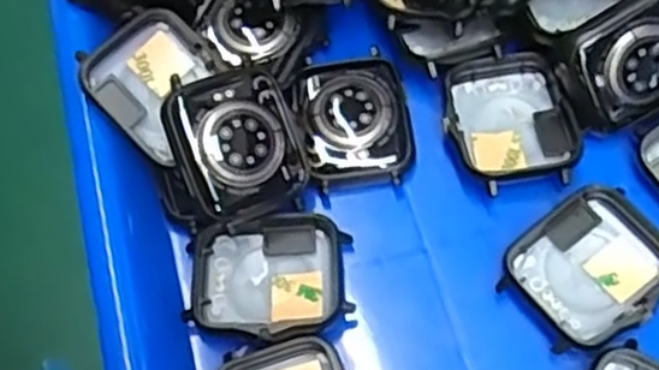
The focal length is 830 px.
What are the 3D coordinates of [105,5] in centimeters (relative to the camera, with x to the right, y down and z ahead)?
(-7.3, -5.8, 26.7)

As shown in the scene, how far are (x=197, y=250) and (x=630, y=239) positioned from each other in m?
0.129

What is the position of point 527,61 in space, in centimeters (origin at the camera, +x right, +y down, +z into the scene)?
(6.3, -4.0, 26.5)

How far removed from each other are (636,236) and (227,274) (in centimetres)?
12.2

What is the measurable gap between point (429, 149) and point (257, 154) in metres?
0.059

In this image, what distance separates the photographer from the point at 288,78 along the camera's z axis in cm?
26.5

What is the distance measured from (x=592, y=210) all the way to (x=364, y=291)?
72 millimetres

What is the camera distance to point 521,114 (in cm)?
26.7

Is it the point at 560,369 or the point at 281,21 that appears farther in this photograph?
the point at 281,21

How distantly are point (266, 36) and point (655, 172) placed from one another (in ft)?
0.422

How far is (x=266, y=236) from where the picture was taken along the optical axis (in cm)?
25.6

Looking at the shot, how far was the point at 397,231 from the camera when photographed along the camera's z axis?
0.258 meters

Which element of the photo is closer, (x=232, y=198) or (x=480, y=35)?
(x=232, y=198)

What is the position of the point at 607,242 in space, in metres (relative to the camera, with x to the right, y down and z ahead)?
(0.083, 0.017, 0.248)

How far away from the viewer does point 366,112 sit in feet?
0.854

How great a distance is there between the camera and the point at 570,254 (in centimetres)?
24.7

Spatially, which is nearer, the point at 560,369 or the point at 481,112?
the point at 560,369

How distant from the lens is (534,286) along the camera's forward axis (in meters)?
0.241

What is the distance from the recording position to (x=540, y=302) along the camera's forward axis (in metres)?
0.239

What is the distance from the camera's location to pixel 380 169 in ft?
0.843
